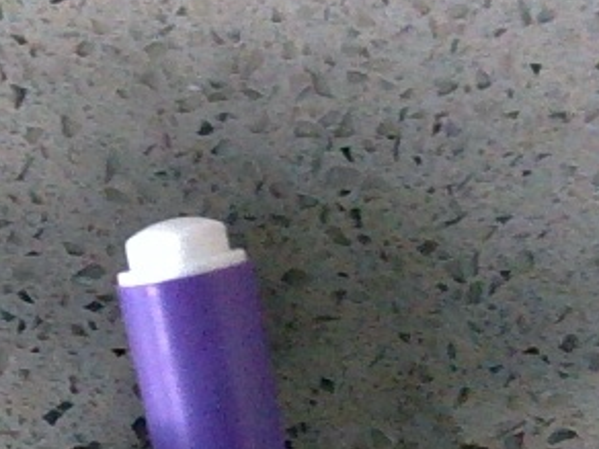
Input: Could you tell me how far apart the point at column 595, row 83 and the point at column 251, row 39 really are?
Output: 0.043 m
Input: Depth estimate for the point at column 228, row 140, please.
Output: 0.103 m
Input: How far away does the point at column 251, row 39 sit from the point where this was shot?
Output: 0.103 m
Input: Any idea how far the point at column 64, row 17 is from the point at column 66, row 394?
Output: 0.047 m
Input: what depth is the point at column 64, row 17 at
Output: 0.101 m
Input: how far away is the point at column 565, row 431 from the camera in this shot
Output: 0.106 m
